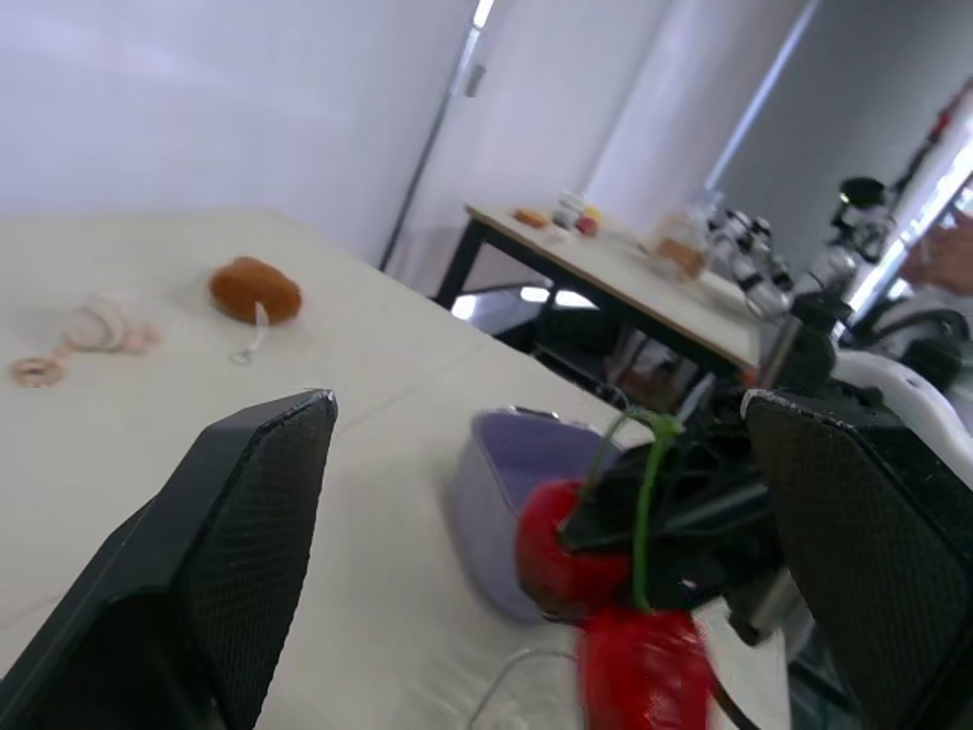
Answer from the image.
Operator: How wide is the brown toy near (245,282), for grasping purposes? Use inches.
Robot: 3.1 in
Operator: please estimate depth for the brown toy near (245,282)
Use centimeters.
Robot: 54.5 cm
